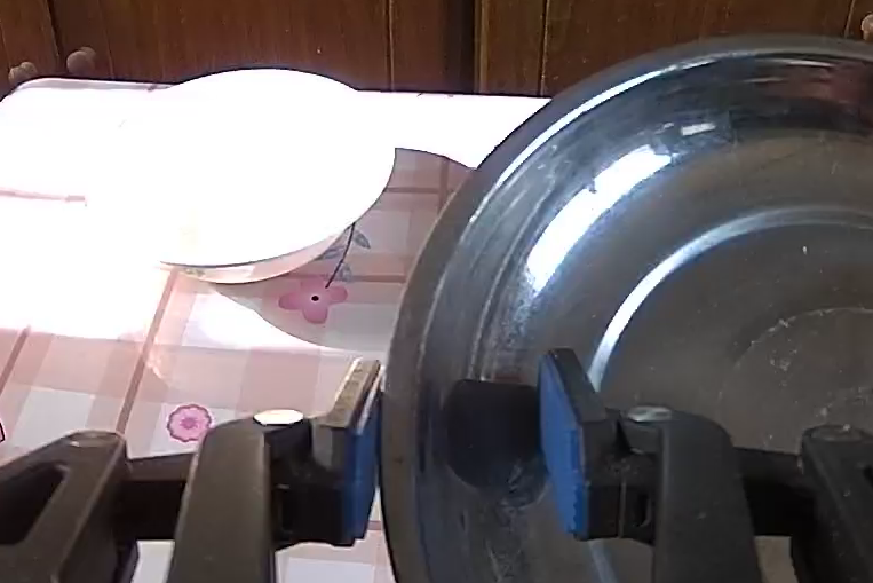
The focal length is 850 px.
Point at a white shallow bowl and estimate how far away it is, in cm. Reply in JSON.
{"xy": [240, 174], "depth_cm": 44.2}
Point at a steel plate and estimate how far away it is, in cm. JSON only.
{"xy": [774, 236], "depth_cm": 19.3}
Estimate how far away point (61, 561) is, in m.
0.066
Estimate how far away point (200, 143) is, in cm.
43.6
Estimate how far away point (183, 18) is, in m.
0.714
